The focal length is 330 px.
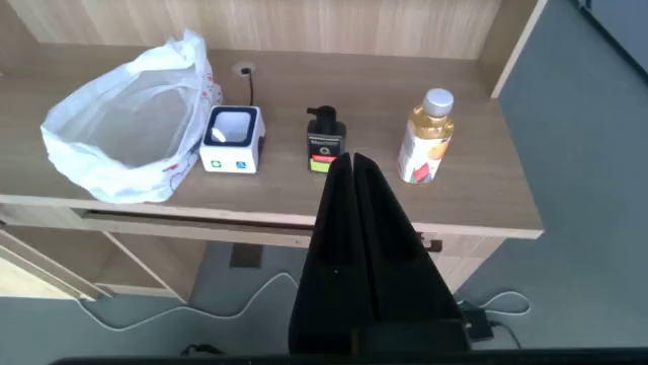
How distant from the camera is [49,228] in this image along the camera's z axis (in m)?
0.88

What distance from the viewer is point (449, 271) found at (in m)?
0.73

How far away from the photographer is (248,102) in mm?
678
